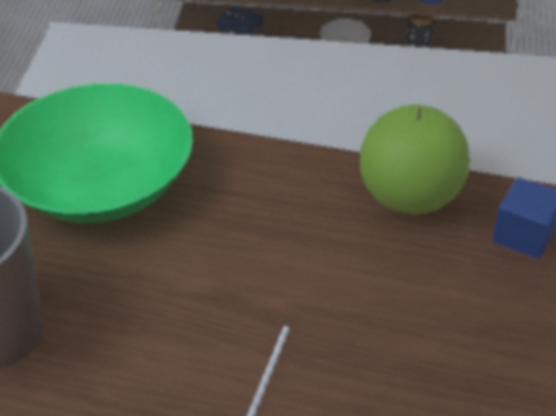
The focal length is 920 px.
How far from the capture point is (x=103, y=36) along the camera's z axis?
35.19 inches

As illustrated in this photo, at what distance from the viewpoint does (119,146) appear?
768 millimetres

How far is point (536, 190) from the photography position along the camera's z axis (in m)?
0.669

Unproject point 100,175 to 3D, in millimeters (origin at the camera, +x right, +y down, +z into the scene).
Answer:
(-139, -24, 746)

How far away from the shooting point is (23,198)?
67.4 cm

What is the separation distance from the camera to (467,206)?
2.339 feet

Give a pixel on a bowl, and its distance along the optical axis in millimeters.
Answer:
(92, 150), 767 millimeters

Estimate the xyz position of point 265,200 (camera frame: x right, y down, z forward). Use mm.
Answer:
(-9, -5, 725)

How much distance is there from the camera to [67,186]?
738mm

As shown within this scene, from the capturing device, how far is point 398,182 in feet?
2.175

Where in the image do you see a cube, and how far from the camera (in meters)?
[527,217], 0.650 meters

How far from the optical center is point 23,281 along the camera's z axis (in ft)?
1.910
